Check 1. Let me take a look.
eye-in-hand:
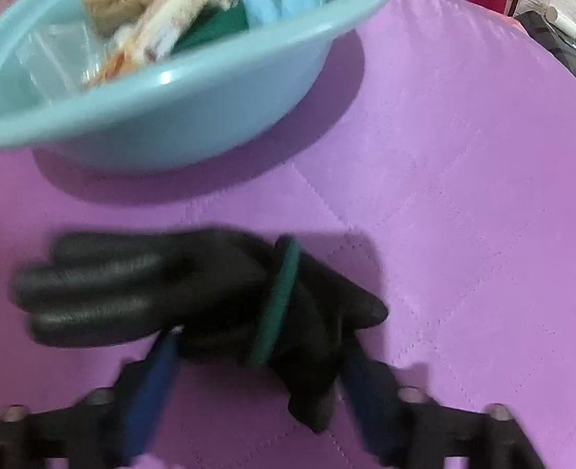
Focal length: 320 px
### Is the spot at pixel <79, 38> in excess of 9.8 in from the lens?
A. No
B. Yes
A.

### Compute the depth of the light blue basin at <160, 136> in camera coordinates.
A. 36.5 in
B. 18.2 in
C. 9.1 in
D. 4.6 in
D.

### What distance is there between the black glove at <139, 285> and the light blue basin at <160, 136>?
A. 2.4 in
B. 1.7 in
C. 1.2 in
A.

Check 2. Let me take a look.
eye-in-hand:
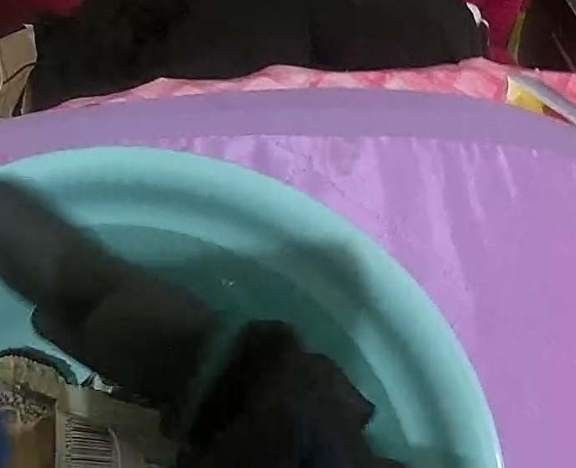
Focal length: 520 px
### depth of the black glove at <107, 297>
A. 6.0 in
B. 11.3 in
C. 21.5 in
A.

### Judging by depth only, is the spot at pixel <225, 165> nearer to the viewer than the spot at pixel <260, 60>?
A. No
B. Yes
B.

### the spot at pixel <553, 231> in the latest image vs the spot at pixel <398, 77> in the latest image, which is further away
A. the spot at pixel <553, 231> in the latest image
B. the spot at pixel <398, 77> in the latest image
B.

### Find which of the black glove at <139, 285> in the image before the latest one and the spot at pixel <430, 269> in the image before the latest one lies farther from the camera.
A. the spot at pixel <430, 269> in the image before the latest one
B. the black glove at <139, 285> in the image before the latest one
A.

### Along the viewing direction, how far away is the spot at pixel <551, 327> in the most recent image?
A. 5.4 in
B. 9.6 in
B.

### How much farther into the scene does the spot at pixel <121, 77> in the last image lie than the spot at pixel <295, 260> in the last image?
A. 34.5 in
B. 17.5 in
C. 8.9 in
B.

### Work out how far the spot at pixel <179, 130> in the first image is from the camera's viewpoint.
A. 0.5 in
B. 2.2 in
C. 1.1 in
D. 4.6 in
D.

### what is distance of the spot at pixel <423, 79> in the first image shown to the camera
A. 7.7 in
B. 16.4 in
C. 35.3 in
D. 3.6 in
A.

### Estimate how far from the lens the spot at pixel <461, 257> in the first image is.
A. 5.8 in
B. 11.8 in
A.

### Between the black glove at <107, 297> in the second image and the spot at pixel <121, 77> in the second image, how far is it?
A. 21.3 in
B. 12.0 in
A.

